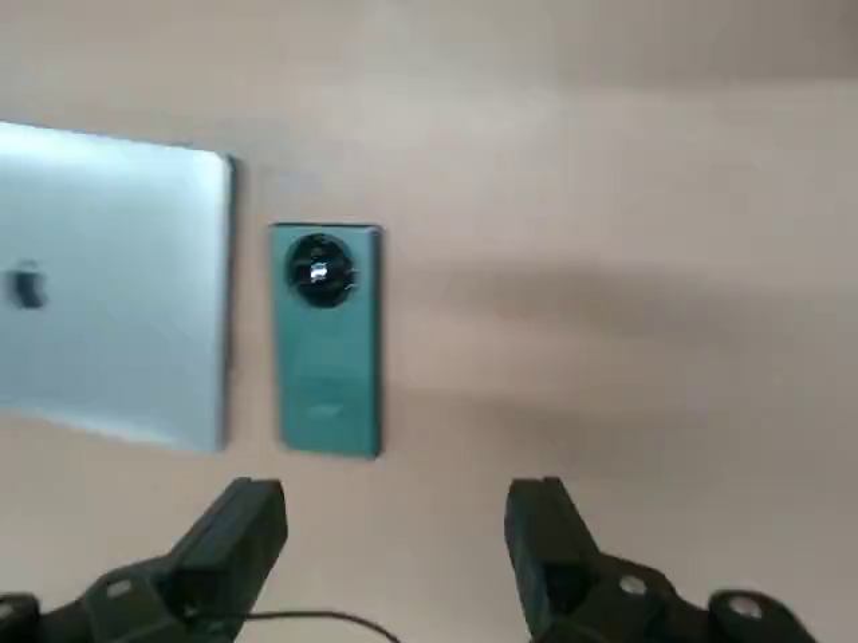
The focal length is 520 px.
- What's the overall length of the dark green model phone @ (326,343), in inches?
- Best guess, 6 in.
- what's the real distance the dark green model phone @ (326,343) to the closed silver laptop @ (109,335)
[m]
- Somewhere around 0.16 m.
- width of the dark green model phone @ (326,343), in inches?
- It measures about 3 in.
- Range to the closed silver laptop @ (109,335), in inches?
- The closed silver laptop @ (109,335) sits about 14 in away.
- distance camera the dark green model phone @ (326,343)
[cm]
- Looks like 33 cm.
